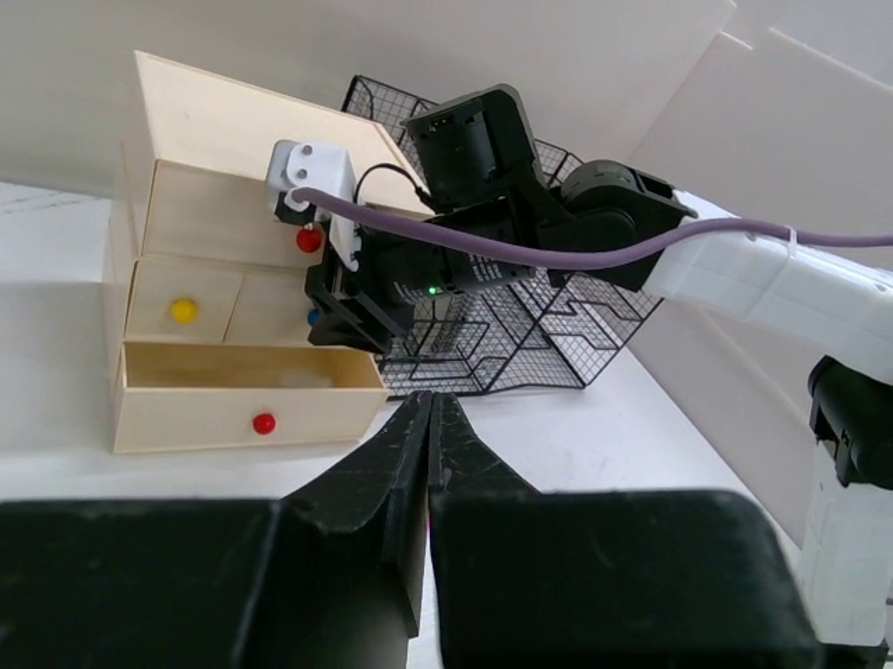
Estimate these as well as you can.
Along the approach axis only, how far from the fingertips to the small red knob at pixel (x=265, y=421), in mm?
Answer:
approx. 161 millimetres
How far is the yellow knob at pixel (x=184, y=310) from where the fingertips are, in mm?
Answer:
approx. 335 millimetres
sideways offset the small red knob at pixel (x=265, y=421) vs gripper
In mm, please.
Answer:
153 millimetres left
